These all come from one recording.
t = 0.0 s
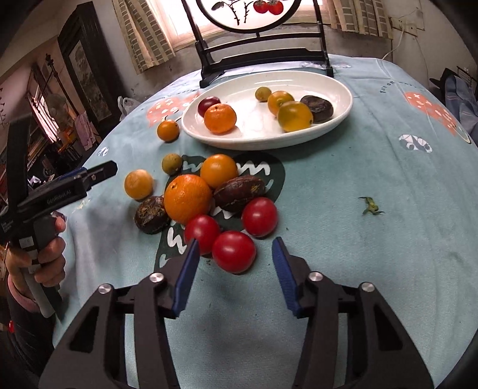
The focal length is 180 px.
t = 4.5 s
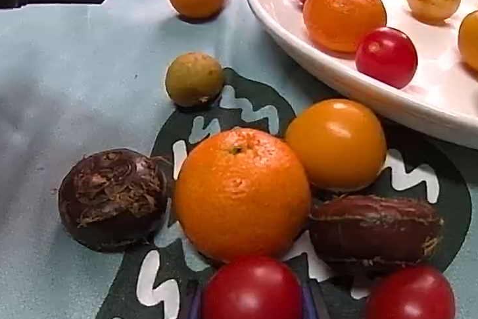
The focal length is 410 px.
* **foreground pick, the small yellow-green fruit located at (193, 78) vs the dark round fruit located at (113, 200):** dark round fruit
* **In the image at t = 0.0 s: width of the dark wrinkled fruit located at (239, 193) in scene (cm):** 2.2
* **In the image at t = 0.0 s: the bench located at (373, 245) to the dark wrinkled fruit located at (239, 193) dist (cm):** 11.3
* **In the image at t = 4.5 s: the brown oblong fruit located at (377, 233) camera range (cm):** 10.9
